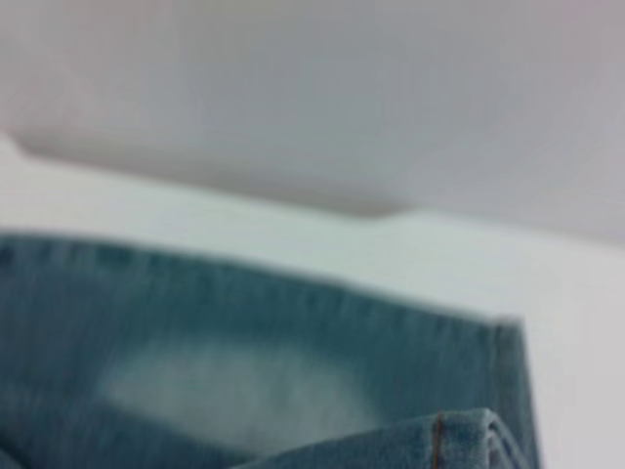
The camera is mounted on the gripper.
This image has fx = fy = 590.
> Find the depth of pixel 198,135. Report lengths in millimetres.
I'd estimate 484 millimetres.
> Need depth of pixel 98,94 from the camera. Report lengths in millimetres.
Somewhere near 489 millimetres.
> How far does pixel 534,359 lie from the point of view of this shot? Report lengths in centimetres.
I'd say 39.2 centimetres.
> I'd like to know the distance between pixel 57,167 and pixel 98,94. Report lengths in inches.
It comes to 3.3 inches.
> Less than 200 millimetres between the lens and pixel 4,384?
No
